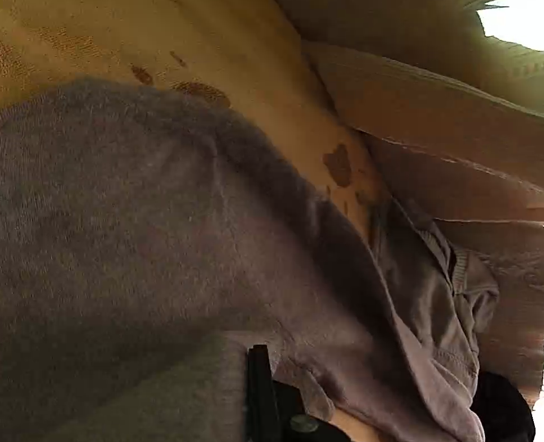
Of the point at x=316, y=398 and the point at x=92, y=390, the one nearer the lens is the point at x=92, y=390.
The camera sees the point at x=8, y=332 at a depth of 9.1cm.
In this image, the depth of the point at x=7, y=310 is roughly 9.2cm.
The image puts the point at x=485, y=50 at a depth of 19.5cm.
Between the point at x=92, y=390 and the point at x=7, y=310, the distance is 4.2cm.
